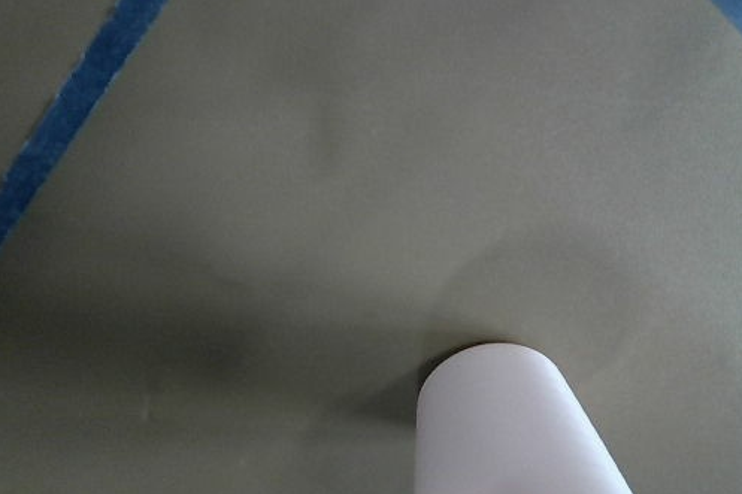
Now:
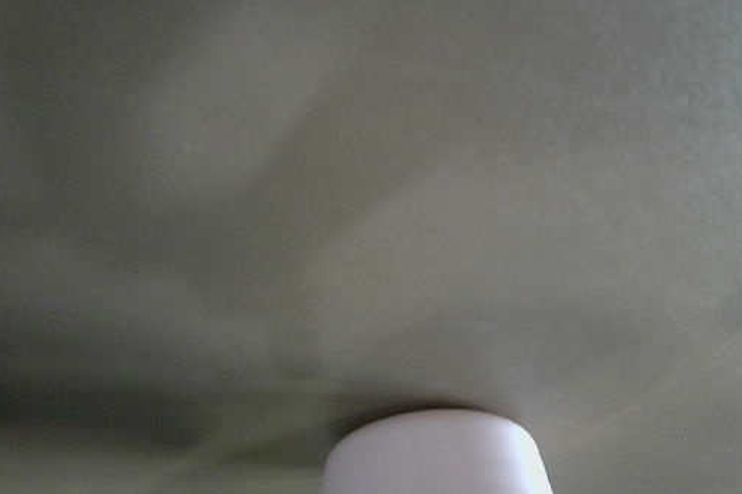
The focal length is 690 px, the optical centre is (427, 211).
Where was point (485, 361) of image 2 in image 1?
[524, 297]
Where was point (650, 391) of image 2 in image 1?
[639, 332]
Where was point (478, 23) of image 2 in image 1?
[500, 52]
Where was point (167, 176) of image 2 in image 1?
[354, 146]
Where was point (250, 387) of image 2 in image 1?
[375, 325]
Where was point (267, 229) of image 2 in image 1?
[399, 181]
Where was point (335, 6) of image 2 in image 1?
[439, 47]
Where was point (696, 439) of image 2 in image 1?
[688, 393]
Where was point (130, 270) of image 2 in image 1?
[323, 215]
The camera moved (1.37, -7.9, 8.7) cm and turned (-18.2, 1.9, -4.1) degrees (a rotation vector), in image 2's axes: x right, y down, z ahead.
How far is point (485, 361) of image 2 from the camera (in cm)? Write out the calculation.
In image 1: (524, 297)
Lens distortion: small
With the camera's turn undone = (524, 297) rotated by (18.2, -1.9, 4.1) degrees = (503, 82)
Shift in y = 82 − 361 = -279 px
Pixels from centre = 82 − 211 = -129 px
Depth = (focal length × move down − pixels from centre × move ahead) / shift = (690 × (-7.9) − (-129) × 8.7) / (-279) = (-5451 − (-1122.3)) / (-279) = -4328.7 / (-279) = 15.5 cm
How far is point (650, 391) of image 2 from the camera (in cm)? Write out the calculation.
In image 1: (639, 332)
Lens distortion: small
With the camera's turn undone = (639, 332) rotated by (18.2, -1.9, 4.1) degrees = (611, 125)
Shift in y = 125 − 391 = -266 px
Pixels from centre = 125 − 211 = -86 px
Depth = (focal length × move down − pixels from centre × move ahead) / shift = (690 × (-7.9) − (-86) × 8.7) / (-266) = (-5451 − (-748.2)) / (-266) = -4702.8 / (-266) = 17.7 cm
